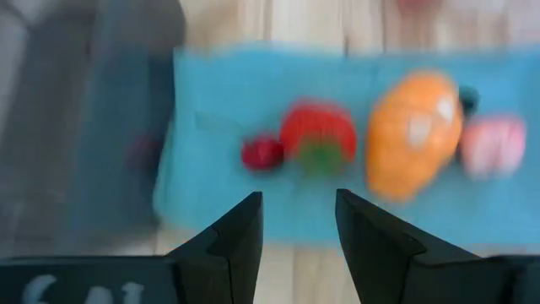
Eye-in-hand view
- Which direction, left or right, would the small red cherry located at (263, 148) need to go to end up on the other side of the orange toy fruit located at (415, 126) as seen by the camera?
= right
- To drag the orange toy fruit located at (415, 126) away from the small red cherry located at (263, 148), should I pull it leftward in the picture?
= no
